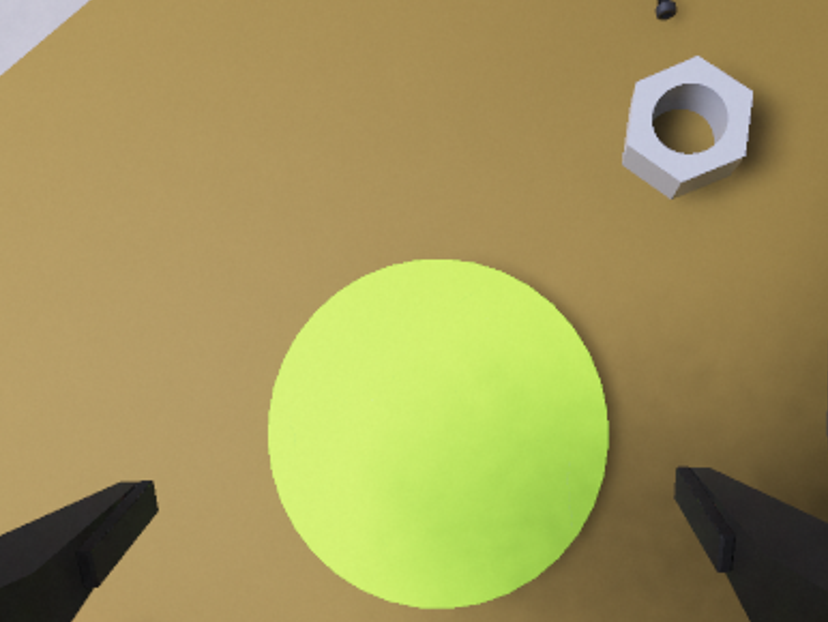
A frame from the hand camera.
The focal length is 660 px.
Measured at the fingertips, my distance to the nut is 0.143m.
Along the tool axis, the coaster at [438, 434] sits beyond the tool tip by 0.070m.
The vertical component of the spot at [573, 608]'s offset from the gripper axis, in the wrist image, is 0.068m down.
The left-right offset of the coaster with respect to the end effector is 0.002m right.
